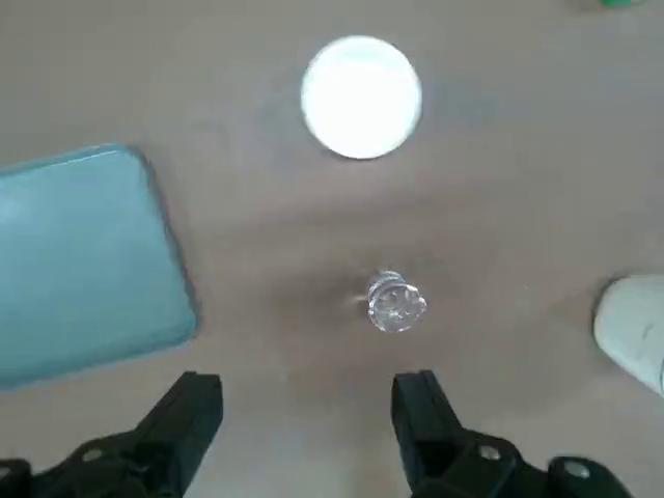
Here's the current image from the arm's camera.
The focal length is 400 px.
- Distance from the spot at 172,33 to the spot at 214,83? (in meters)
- 0.065 m
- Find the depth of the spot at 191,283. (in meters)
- 0.494 m
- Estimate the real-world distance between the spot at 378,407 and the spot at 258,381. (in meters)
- 0.168 m
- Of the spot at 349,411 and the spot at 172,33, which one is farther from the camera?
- the spot at 349,411
